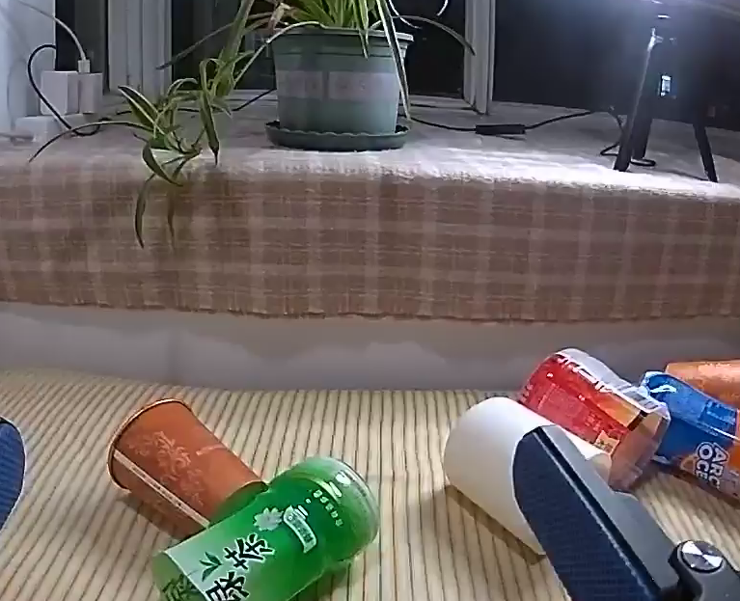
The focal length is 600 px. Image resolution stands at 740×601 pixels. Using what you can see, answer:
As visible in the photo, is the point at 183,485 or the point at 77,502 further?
the point at 77,502

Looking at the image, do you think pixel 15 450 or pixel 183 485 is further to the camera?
pixel 183 485

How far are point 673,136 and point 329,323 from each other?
1083mm

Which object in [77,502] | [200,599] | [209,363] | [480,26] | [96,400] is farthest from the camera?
[480,26]

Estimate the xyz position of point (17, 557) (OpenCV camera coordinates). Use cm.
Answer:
(-20.1, 16.0, 28.6)

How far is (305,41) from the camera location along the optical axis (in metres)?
0.514

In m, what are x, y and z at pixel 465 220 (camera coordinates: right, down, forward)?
(0.080, -0.065, 0.488)

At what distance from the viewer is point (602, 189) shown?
49.1cm

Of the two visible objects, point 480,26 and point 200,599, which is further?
point 480,26

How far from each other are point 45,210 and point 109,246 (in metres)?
0.066

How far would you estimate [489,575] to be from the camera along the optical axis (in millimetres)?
326

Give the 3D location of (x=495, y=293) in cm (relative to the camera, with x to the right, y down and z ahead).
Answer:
(11.0, -0.5, 51.4)

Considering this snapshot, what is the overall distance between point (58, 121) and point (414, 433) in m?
0.508

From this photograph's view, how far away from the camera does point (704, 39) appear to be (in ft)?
3.901

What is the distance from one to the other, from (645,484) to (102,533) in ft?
1.258

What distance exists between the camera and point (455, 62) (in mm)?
1175

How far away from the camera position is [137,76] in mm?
1049

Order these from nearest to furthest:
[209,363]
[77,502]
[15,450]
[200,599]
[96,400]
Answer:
[15,450], [200,599], [77,502], [96,400], [209,363]

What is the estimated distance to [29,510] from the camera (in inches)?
12.79

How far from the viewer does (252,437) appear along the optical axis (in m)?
0.441

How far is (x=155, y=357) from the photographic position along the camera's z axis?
0.517 meters

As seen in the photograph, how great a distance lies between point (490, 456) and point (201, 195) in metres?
0.298

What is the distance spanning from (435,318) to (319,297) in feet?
0.341
